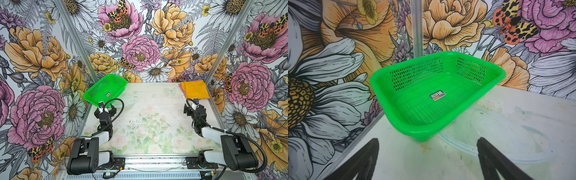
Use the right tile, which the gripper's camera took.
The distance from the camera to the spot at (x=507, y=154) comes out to 22 cm.
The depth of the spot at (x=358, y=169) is 7 cm.
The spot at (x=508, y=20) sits 35 cm from the camera.
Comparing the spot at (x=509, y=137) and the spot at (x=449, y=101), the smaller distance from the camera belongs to the spot at (x=509, y=137).
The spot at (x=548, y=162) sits 21 cm from the camera.
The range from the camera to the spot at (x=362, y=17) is 24 cm.
